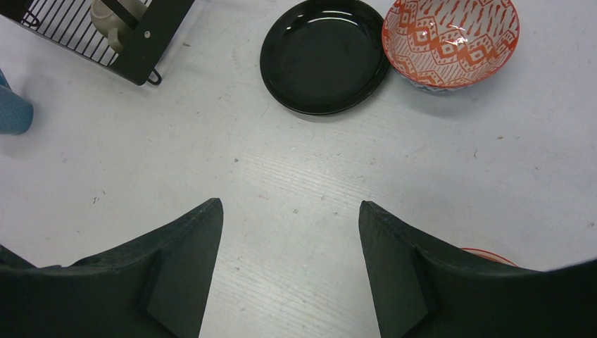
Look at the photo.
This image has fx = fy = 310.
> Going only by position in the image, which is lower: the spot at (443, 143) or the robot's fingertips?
the robot's fingertips
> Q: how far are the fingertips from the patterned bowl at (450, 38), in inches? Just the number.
11.3
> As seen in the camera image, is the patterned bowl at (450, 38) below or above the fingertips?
above
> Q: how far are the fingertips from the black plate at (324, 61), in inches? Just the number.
10.0
